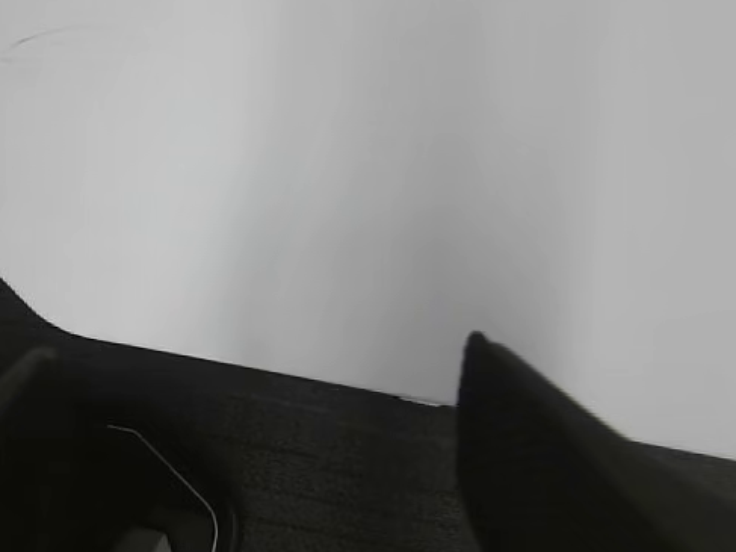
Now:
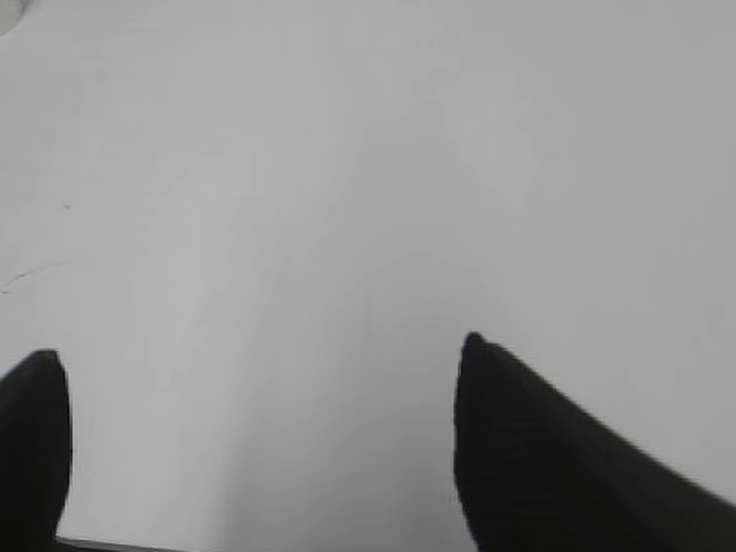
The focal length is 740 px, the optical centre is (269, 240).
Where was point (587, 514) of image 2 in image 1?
on the gripper
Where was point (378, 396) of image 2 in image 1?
[418, 219]
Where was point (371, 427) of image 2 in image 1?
[405, 251]
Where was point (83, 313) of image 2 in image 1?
[96, 96]
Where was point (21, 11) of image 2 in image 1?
out of view
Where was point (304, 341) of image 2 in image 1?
[343, 149]
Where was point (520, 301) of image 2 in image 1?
[598, 120]
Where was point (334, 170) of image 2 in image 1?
out of view
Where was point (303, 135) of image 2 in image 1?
out of view
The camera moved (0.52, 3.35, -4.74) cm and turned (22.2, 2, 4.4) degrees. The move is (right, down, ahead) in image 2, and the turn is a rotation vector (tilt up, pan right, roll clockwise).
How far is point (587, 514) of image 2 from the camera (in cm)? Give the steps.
Same point in image 1: it moves with the camera, so can't triangulate
Estimated depth ≈ 7.9 cm
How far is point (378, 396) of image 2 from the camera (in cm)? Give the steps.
Same point in image 1: (418, 219)
Lens distortion: small
Corrected for the turn = (418, 219) rotated by (-22.2, -2, -4.4) degrees = (409, 505)
Parallax in y = 505 - 396 = 109 px
Pixels from centre = 505 - 240 = 265 px
Depth = (focal length × move down - pixels from centre × move ahead) / parallax = (740 × 3.35 - 265 × (-4.74)) / 109 = (2479 - (-1256.1)) / 109 = 3735.1 / 109 = 34.3 cm
